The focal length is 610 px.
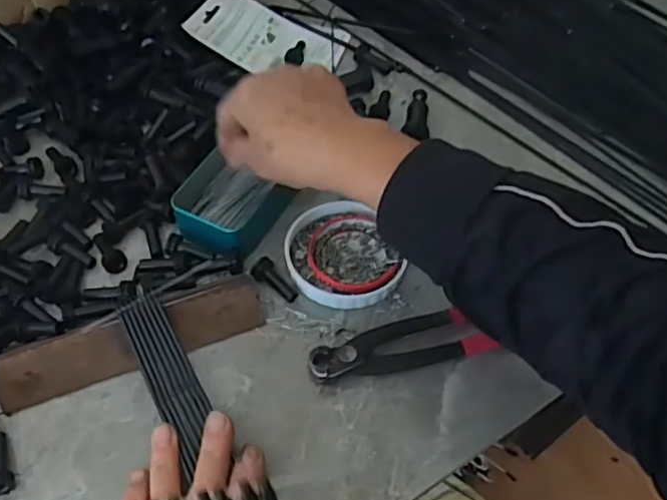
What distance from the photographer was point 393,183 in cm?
35.2

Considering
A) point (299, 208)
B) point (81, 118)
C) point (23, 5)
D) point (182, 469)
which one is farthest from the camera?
point (23, 5)

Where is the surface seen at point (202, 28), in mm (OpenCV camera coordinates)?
(-131, -219, 608)

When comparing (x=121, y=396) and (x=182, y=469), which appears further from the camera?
(x=121, y=396)

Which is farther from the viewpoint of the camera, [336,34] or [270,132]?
[336,34]

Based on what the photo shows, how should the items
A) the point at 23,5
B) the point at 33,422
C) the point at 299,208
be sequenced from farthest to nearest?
the point at 23,5 → the point at 299,208 → the point at 33,422

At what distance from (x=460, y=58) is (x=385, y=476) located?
0.421m

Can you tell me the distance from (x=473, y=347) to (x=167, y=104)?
0.346 metres

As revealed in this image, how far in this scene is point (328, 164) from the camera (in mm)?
367

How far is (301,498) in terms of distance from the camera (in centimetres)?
36.0

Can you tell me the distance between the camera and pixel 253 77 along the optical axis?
0.412 metres

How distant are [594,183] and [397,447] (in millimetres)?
287

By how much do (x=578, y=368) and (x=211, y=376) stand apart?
0.745 ft

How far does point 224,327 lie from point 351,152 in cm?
15.3

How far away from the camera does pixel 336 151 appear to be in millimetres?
363

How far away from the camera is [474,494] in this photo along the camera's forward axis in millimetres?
1126

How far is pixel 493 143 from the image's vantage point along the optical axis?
1.815ft

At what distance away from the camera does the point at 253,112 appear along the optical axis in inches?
15.38

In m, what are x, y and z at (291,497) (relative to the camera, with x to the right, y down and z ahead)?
(-0.026, 0.150, 0.362)

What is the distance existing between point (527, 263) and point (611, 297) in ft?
0.128

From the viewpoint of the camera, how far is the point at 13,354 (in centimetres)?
38.4

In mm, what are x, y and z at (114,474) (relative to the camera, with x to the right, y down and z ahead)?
(-135, 139, 361)

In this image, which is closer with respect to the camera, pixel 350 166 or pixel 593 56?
pixel 350 166
